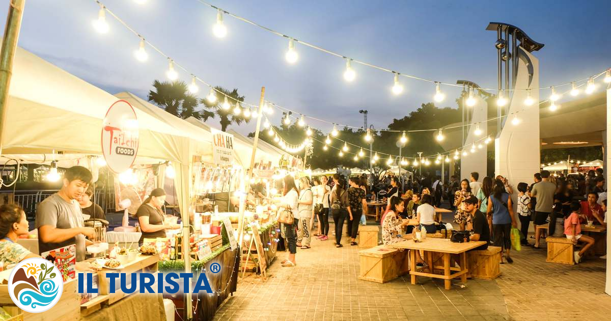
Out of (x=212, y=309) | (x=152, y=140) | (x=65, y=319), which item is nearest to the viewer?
(x=65, y=319)

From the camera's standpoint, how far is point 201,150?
5.33 m

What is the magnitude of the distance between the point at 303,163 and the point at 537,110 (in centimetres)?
974

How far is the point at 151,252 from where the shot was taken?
4.23m

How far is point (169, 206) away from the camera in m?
12.5

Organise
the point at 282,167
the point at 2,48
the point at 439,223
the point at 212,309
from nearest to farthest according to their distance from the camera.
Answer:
the point at 2,48
the point at 212,309
the point at 439,223
the point at 282,167

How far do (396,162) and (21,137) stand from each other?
38.1m

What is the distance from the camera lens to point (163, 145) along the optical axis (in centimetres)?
416

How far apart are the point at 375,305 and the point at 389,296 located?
21.6 inches

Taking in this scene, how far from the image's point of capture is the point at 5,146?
2.43 meters

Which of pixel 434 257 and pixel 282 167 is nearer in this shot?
pixel 434 257

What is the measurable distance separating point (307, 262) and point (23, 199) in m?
10.8

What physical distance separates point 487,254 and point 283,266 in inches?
153

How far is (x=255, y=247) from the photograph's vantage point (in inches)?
296

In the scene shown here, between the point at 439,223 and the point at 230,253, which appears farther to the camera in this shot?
the point at 439,223

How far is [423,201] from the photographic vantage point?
8734 mm

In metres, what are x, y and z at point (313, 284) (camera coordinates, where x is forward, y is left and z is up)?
(6.89, -0.14, -2.13)

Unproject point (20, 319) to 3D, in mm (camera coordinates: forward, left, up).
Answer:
(2322, 1655, -921)

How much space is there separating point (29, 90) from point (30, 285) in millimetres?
1325

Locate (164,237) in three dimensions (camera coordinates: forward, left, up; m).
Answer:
(5.73, 2.03, -1.10)

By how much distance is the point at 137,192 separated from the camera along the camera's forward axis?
841cm

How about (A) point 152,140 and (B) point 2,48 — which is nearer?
(B) point 2,48

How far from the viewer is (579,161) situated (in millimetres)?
34125
